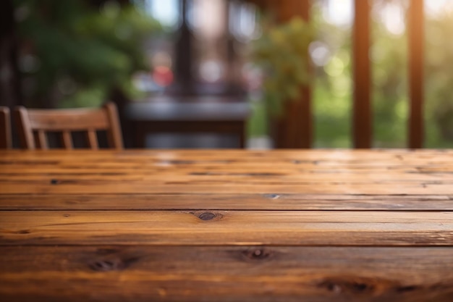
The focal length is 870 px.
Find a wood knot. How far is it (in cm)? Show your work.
Location: (347, 286)
Edges: (318, 284), (375, 287)
Size in the image = sqrt((375 - 318)^2 + (287 - 284)^2) = 57 px
True size: about 6.0 cm
Depth = focal length * true size / size in the image = 870 * 6.0 / 57 = 91.6 cm
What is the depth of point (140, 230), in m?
1.028
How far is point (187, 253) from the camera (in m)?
0.973
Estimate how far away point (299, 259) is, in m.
0.961
